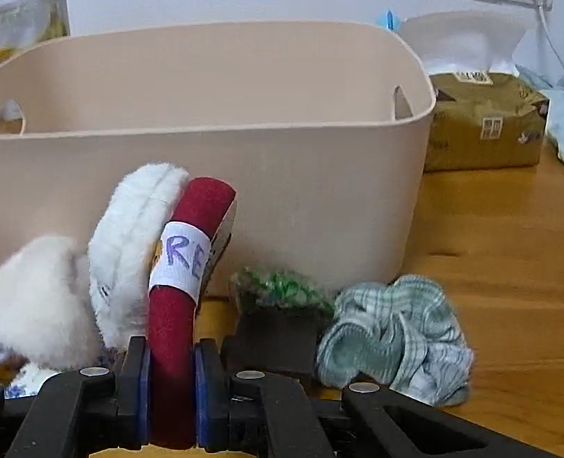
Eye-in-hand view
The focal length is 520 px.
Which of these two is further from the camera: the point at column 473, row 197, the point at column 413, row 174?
The point at column 473, row 197.

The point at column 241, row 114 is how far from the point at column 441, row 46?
18.5 cm.

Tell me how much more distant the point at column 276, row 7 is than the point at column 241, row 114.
27.0 cm.

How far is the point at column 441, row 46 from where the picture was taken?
41.6 cm.

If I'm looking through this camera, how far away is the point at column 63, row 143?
23.3 cm.

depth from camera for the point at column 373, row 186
25.3 cm.

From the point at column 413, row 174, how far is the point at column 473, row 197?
16.9 cm.

